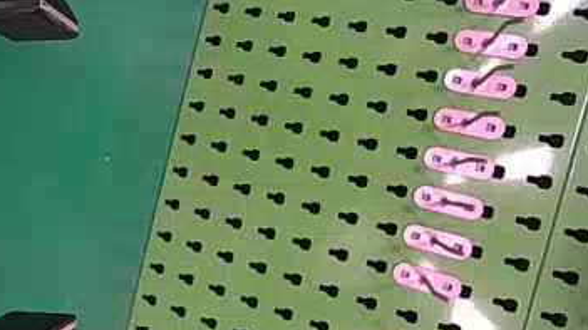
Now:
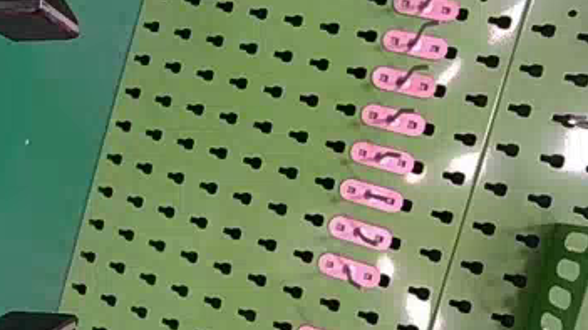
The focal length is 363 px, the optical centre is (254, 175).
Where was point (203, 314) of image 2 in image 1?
[274, 325]
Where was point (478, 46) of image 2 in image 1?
[562, 40]
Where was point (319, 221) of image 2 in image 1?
[392, 230]
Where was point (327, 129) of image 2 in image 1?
[397, 136]
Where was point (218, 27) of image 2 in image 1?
[280, 37]
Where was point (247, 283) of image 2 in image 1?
[318, 294]
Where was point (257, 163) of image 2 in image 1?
[325, 172]
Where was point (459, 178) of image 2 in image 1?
[546, 182]
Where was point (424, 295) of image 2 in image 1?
[512, 307]
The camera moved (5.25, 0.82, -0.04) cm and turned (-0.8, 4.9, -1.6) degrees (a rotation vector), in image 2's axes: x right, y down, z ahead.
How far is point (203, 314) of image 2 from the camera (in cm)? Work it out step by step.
Same point in image 1: (274, 325)
Lens distortion: small
Without the rotation = (274, 325) rotated by (0.8, -4.9, 1.6) degrees = (239, 319)
Disparity in x = 239 - 203 = 36 px
Pixels from centre = 239 - 254 = -15 px
Depth = (focal length * move right - pixels from centre * move ahead) / disparity = (363 * 5.25 - (-15) * (-0.04)) / 36 = (1905.75 - 0.6) / 36 = 1905.15 / 36 = 52.9 cm
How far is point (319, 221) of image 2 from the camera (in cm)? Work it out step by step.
Same point in image 1: (392, 230)
Lens distortion: small
Without the rotation = (392, 230) rotated by (0.8, -4.9, 1.6) degrees = (356, 227)
Disparity in x = 356 - 319 = 37 px
Pixels from centre = 356 - 254 = 102 px
Depth = (focal length * move right - pixels from centre * move ahead) / disparity = (363 * 5.25 - 102 * (-0.04)) / 37 = (1905.75 - (-4.08)) / 37 = 1909.83 / 37 = 51.6 cm
